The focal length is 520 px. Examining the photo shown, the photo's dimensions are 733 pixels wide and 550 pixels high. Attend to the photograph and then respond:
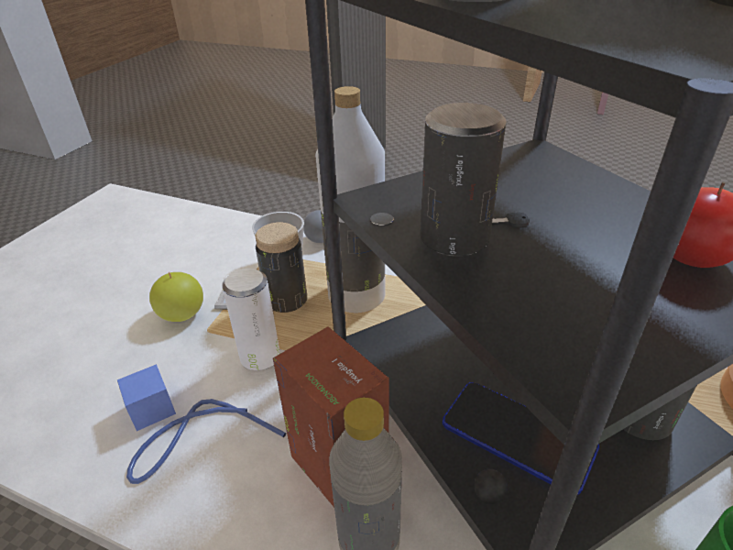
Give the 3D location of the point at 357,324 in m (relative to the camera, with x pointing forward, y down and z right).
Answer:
(0.754, 0.072, -0.013)

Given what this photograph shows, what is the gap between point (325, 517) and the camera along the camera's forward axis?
20.83 inches

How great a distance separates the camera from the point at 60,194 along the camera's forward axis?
7.880 feet

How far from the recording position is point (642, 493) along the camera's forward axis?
52.4 cm

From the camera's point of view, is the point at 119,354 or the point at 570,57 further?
the point at 119,354

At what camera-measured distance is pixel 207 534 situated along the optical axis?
518 millimetres

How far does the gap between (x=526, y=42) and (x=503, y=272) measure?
0.762 feet

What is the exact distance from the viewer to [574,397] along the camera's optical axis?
35.1cm

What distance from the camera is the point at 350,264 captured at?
721 mm

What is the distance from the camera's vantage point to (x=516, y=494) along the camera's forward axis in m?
0.53

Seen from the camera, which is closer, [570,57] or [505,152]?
[570,57]

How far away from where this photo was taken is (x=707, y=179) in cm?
236.8

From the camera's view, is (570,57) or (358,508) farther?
(358,508)

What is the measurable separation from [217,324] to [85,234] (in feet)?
1.29

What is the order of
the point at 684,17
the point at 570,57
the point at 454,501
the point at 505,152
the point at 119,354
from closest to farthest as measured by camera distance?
the point at 570,57, the point at 684,17, the point at 454,501, the point at 505,152, the point at 119,354

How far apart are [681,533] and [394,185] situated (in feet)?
1.49

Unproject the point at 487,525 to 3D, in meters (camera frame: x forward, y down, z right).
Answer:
(0.503, 0.240, 0.116)

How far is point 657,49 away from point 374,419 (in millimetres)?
289

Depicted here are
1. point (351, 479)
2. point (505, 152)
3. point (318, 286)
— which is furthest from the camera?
point (318, 286)

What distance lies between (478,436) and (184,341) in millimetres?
420

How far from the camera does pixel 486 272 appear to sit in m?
0.46

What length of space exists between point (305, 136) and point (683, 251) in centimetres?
261.3

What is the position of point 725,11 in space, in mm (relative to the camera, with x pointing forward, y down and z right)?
(287, -144, 196)
